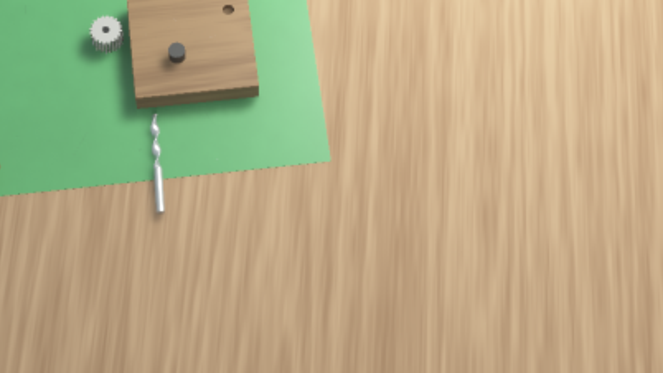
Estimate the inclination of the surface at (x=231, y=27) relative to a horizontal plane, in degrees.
0°
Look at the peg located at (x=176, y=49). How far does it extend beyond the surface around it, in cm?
1.2 cm
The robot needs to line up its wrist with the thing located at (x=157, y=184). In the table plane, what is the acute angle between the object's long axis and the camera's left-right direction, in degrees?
84°
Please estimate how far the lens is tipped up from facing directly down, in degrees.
22°
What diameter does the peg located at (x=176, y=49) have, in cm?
1.4 cm
